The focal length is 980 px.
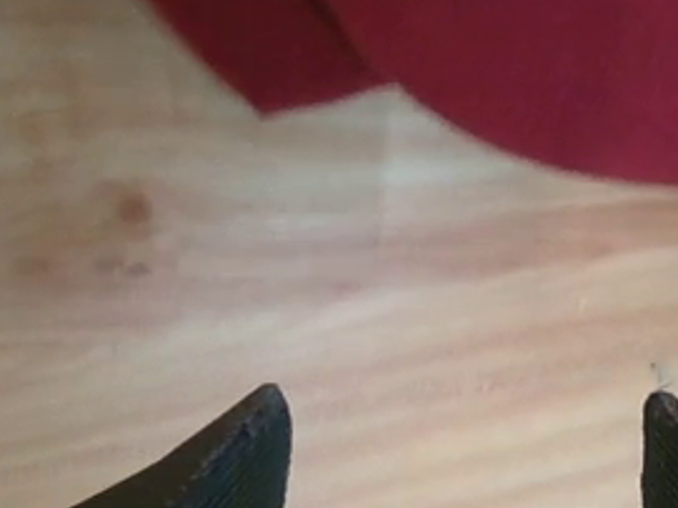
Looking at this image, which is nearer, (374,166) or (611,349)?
(374,166)

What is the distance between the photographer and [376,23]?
15.0cm

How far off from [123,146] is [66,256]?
2.1 centimetres

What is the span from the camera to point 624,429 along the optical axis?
239 mm

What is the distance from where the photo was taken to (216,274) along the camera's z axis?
18.1 cm

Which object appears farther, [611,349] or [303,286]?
[611,349]

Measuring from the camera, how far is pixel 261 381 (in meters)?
0.19

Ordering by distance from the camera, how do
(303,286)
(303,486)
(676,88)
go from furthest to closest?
1. (303,486)
2. (303,286)
3. (676,88)

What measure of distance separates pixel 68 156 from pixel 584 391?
0.13m

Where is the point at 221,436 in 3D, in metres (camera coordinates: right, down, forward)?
(-0.015, 0.023, 0.127)

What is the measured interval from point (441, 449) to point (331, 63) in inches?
3.74

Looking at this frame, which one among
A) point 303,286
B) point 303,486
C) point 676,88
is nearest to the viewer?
point 676,88

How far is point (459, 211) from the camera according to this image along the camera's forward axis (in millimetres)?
194

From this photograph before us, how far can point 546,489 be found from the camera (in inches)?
9.33

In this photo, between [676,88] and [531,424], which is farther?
[531,424]

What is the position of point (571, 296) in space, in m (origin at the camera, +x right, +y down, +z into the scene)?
(0.052, 0.010, 0.214)

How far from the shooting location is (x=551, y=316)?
214mm

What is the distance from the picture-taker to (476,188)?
193 millimetres

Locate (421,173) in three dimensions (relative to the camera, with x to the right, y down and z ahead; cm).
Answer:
(1.6, -1.5, 18.7)

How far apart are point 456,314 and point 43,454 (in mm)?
84

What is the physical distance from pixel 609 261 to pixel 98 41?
4.61 inches

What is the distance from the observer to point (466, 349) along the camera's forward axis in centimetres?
20.9
